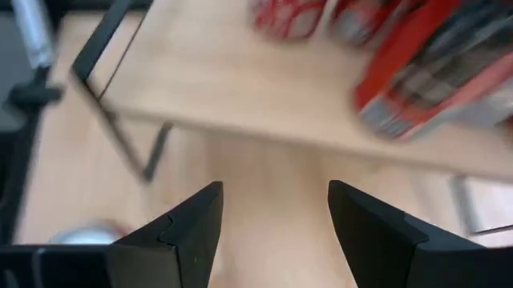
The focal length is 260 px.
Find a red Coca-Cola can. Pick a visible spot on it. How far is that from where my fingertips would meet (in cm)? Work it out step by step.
Where the fingertips would meet: pixel (280, 189), depth ≈ 10.9 cm
Red Coca-Cola can: pixel (285, 18), depth ≈ 20.5 cm
Ahead = object depth - fingertip depth = 20.5 - 10.9 = 9.6 cm
Right of the fingertips ≈ 1.4 cm
Down from the fingertips ≈ -11.9 cm
Distance = √(ahead² + right² + down²) = √(9.6² + 1.4² + (-11.9)²) = 15.4 cm
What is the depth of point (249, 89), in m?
0.197
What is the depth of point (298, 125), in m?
0.187
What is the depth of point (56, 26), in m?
0.390
